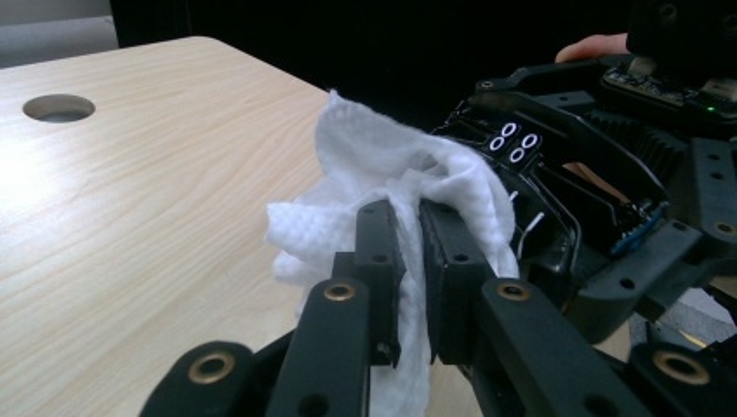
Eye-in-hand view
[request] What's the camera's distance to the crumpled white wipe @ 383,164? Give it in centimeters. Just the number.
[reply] 10.5
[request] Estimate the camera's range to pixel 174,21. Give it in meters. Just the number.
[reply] 1.128
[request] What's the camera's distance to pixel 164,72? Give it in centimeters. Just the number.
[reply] 42.3
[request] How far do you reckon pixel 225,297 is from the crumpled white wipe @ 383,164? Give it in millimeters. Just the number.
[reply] 176
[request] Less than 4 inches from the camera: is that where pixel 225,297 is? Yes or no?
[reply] No
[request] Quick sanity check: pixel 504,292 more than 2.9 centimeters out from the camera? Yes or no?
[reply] Yes
